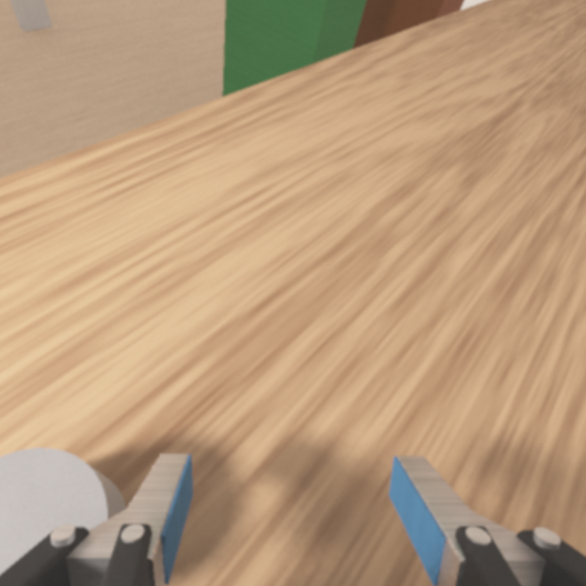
The cylinder at pixel [2, 523] sits 8.3 centimetres from the camera.
The additional distance from the camera to point [240, 63], beyond point [223, 351], is 127.4 centimetres.
The distance between the lens and point [368, 388] is 16.9 centimetres.
